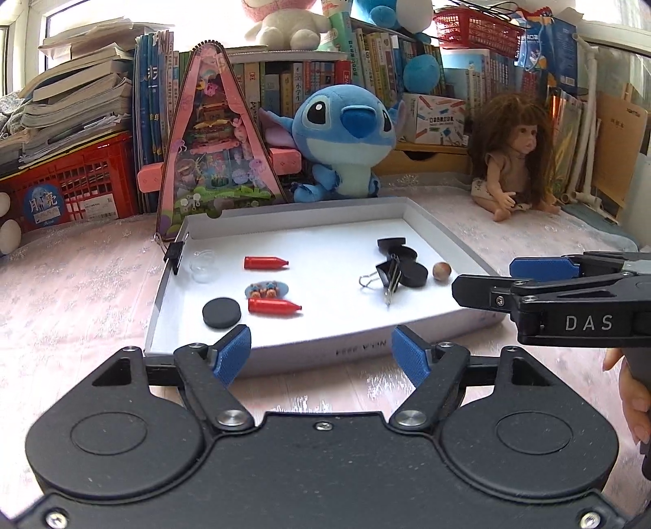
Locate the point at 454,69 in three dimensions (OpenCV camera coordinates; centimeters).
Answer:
(27.0, -38.6, 49.9)

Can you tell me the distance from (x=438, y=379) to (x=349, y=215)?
0.340m

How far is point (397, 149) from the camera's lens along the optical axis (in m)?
0.514

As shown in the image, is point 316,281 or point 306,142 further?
point 306,142

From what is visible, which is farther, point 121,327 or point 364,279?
point 364,279

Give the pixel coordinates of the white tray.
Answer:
(170, 285)

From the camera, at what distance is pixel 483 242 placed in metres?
0.379

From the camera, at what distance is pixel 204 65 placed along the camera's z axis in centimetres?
27.5

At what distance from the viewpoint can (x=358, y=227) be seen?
39.6 cm

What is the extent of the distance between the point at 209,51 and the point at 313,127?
166 mm

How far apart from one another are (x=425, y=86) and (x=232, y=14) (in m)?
0.429

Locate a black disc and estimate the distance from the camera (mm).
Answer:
(221, 312), 241 mm

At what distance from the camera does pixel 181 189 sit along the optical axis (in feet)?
1.155

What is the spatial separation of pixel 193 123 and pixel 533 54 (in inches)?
31.92

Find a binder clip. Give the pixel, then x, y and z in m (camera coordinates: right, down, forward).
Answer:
(386, 277), at (0.056, 0.018, 0.267)

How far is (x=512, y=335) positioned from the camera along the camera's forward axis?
234mm

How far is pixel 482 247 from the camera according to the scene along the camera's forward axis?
0.368m

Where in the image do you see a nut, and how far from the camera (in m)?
(441,270), 0.294 m

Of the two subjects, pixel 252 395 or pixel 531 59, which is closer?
pixel 252 395

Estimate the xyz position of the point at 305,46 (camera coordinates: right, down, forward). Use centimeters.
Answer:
(-3.0, -35.3, 42.4)

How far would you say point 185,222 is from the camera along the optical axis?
0.340 m
